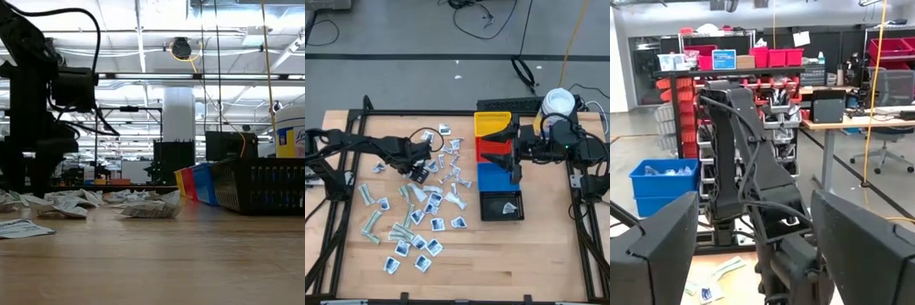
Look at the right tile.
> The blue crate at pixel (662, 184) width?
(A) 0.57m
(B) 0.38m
A
